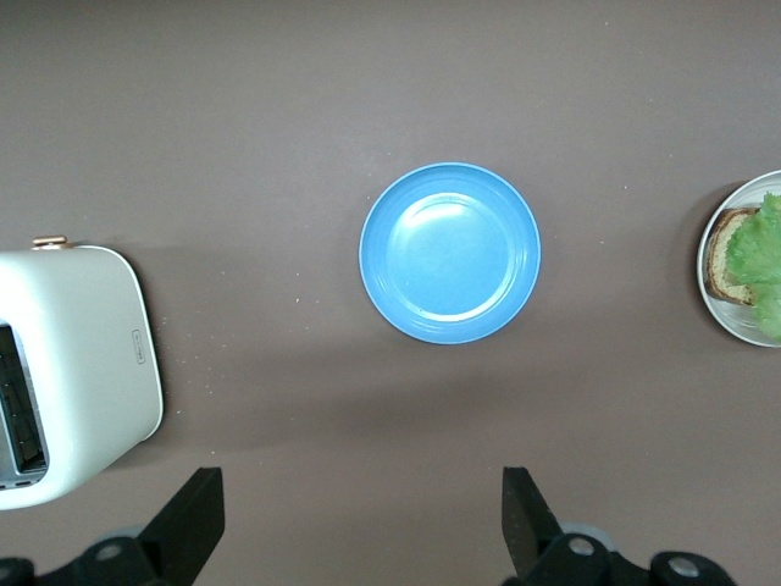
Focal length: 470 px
Teleop here, how wide is the blue plate near column 448, row 255 so I can set the jaws? A rough figure will do. Approx. 0.20 meters
Please identify which of the toaster near column 79, row 377 and the blue plate near column 448, row 255 is nearest the camera. The toaster
